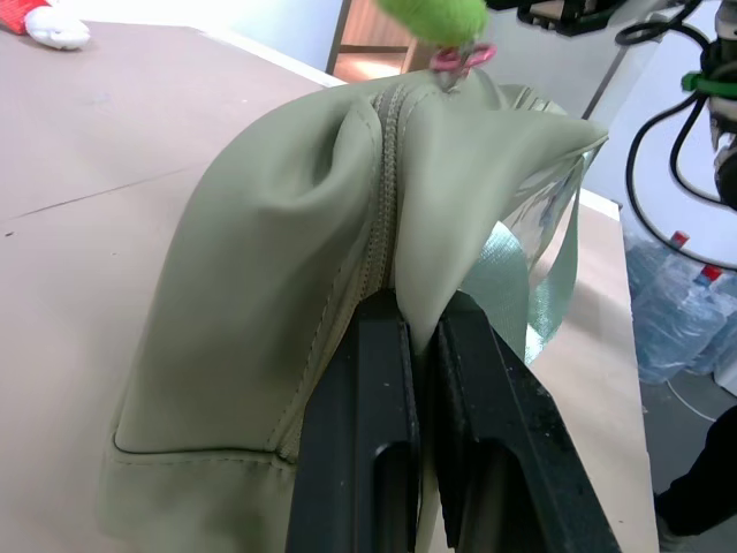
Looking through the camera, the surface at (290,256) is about 8 centimeters away.
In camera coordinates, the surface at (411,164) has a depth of 9 centimeters.
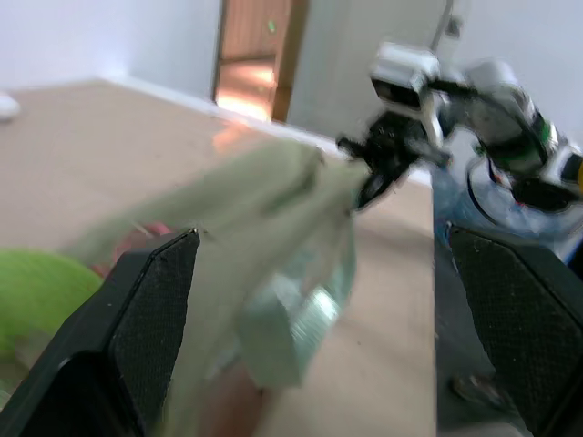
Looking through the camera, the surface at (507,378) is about 7 centimeters away.
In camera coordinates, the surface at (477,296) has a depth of 9 centimeters.
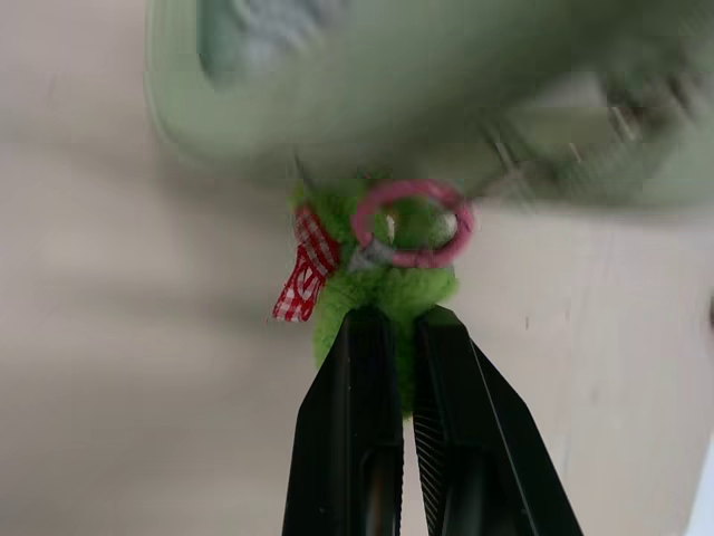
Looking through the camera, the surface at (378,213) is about 9 centimeters away.
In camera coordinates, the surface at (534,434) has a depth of 6 centimeters.
